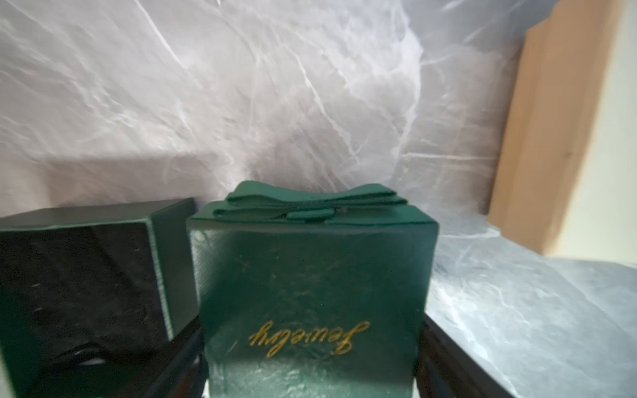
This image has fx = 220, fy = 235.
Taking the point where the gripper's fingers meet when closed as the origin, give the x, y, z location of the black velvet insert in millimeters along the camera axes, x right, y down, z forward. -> (-107, -16, 7)
